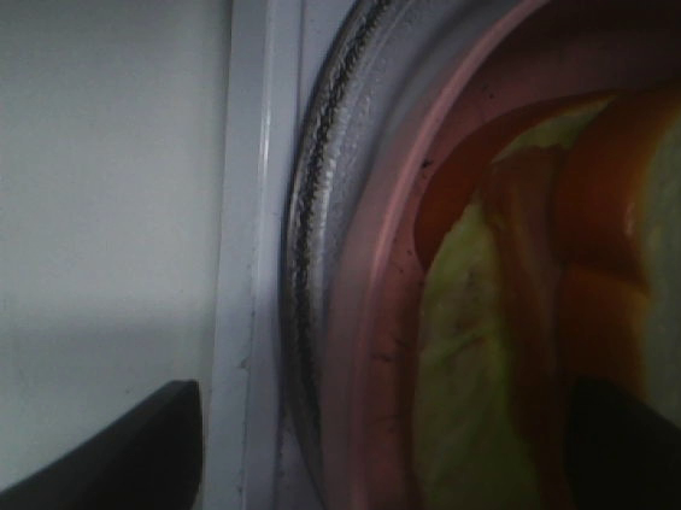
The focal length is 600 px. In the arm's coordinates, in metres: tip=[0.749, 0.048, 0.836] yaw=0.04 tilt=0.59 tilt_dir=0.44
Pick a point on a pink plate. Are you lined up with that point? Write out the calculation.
Pink plate: at (369, 361)
Going straight down, the gripper lands at: (323, 383)
Gap right in the image ≈ -0.005 m (measured in the arm's xy plane; from this camera angle, the point appears right of the landing spot)
Gap up in the image ≈ 0.014 m
Image right, in the arm's axes = (cos(yaw), sin(yaw)) = (cos(0.04), sin(0.04)) = (0.999, 0.040)
Image up, in the arm's axes = (-sin(yaw), cos(yaw)) = (-0.040, 0.999)
Move = gap right × image right + gap up × image up = -0.005 × (0.999, 0.040) + 0.014 × (-0.040, 0.999) = (-0.006, 0.014) m
Goal = tip + move = (0.749, 0.048) + (-0.006, 0.014) = (0.743, 0.062) m
Length of the move = √((-0.006)² + 0.014²) = 0.015 m
Lined up (within 0.02 m)? 0.015 < 0.02, so yes
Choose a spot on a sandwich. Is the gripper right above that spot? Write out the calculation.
Sandwich: at (544, 279)
Going straight down, the gripper lands at: (323, 383)
Gap right in the image ≈ 0.045 m
Gap up in the image ≈ 0.024 m
Image right, in the arm's axes = (cos(yaw), sin(yaw)) = (cos(0.04), sin(0.04)) = (0.999, 0.040)
Image up, in the arm's axes = (-sin(yaw), cos(yaw)) = (-0.040, 0.999)
Move = gap right × image right + gap up × image up = 0.045 × (0.999, 0.040) + 0.024 × (-0.040, 0.999) = (0.044, 0.026) m
Goal = tip + move = (0.749, 0.048) + (0.044, 0.026) = (0.793, 0.074) m
Length of the move = √(0.044² + 0.026²) = 0.051 m
Lined up (within 0.02 m)? 0.051 ≥ 0.02, so no
